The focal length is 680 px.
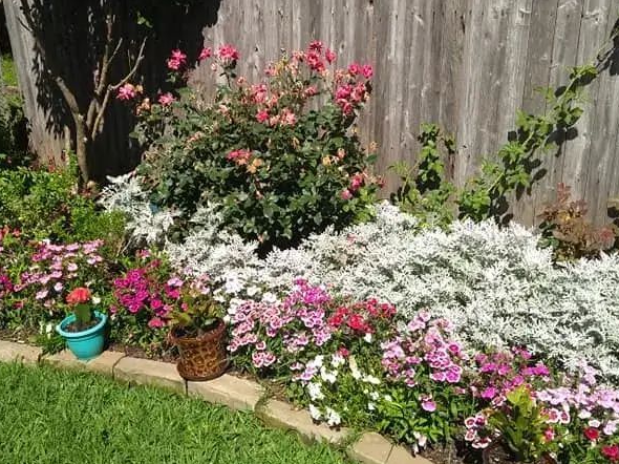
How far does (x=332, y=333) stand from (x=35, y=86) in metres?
4.17

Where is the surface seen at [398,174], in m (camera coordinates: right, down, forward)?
(0.54, -0.35, 4.17)

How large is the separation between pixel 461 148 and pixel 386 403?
5.49 ft

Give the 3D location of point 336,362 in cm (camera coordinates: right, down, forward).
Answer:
(11, 56, 290)

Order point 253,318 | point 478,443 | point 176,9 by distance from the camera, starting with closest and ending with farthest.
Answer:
point 478,443
point 253,318
point 176,9

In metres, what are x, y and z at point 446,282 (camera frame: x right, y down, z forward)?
(0.62, 0.23, 3.11)

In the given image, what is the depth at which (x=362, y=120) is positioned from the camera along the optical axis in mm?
4226

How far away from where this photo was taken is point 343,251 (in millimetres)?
3601

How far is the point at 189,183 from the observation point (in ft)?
13.2

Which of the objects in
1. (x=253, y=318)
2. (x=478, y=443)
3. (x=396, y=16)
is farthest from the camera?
(x=396, y=16)

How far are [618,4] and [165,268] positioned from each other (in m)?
2.62

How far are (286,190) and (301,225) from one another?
0.24 metres

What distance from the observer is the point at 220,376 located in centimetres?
322

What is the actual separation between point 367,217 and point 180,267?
113cm

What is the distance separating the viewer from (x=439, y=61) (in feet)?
12.4

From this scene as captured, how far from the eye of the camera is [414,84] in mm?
3926

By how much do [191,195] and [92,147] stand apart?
186cm

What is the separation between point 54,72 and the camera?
510 cm

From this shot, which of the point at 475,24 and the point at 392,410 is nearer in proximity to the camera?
the point at 392,410

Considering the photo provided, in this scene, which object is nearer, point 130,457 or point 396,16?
point 130,457

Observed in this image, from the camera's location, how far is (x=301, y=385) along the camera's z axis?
3.03 metres

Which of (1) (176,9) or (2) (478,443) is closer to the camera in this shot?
(2) (478,443)

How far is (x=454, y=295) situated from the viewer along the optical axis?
3137 millimetres
